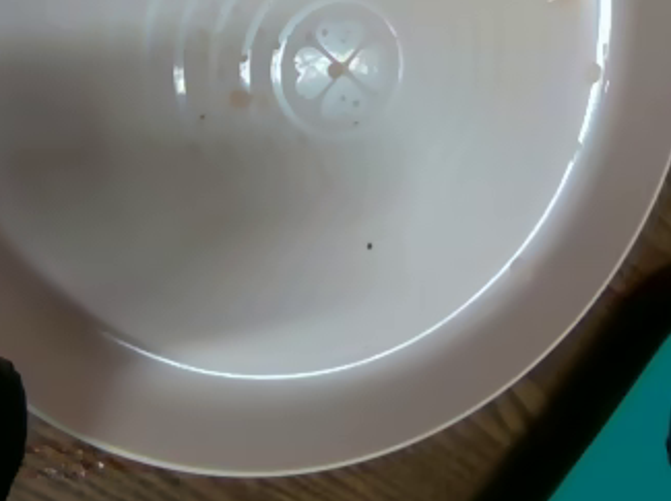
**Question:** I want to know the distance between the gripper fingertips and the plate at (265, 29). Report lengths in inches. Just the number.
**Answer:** 4

